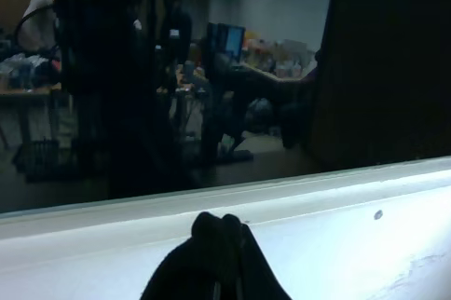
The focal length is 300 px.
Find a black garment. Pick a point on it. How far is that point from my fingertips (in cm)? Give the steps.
Where the fingertips would meet: at (228, 239), depth: about 9.5 cm
Black garment: at (178, 20), depth: about 33.3 cm
Forward = object depth - fingertip depth = 33.3 - 9.5 = 23.8 cm
Right of the fingertips: about -5.8 cm
Down from the fingertips: about -15.8 cm
Total distance = sqrt(forward^2 + right^2 + down^2) = sqrt(23.8^2 + (-5.8)^2 + (-15.8)^2) = 29.1 cm
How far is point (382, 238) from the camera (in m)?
0.53
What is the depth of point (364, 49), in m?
0.43
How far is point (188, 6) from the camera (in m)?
0.33
